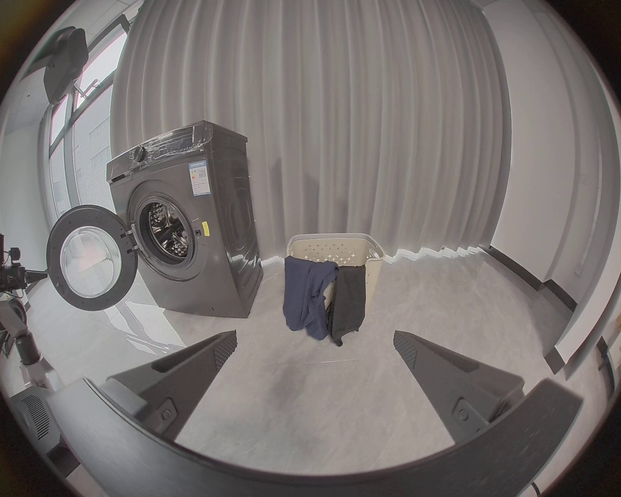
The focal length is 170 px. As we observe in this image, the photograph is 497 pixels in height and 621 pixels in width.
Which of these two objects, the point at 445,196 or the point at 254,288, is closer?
the point at 254,288

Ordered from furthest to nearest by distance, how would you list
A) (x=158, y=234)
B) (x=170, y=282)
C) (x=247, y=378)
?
(x=158, y=234)
(x=170, y=282)
(x=247, y=378)

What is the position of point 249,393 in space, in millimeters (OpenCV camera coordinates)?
(-217, 513, 453)

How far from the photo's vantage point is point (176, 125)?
734 mm

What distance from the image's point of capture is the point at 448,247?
1.274 metres

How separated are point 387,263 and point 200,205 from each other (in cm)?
121.7

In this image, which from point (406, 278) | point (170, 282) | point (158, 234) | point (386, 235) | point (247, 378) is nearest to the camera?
point (247, 378)

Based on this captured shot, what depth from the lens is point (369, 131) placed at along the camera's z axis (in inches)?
34.09

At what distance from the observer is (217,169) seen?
19.63 inches

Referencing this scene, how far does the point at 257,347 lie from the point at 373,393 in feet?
1.599

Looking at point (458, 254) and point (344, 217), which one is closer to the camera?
point (344, 217)

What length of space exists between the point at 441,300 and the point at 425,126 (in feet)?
3.678

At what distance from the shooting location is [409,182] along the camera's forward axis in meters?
0.975

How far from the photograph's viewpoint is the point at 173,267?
61.9cm

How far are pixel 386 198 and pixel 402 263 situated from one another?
1.674 ft

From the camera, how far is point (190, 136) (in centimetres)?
39.1

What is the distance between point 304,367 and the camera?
0.558 metres

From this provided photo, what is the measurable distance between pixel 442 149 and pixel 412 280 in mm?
943

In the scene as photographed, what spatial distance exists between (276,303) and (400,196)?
105.2 cm

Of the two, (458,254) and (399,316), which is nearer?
(399,316)

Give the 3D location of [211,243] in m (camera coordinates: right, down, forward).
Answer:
(-0.371, -0.018, 0.565)

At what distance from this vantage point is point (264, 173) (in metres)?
0.994

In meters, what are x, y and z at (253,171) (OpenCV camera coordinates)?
(-0.353, -0.470, 0.943)
